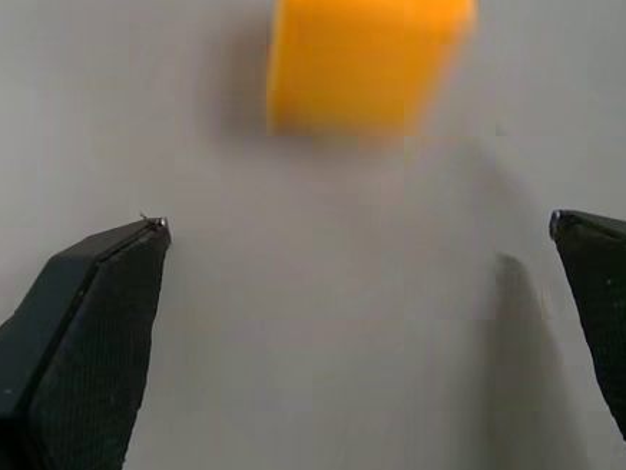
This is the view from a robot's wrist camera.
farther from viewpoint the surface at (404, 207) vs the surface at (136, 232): the surface at (404, 207)
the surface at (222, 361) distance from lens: 0.098 m
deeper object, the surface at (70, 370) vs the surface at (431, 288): the surface at (431, 288)
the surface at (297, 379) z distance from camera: 0.099 m
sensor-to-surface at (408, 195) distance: 0.117 m
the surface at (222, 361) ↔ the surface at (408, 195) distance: 0.050 m
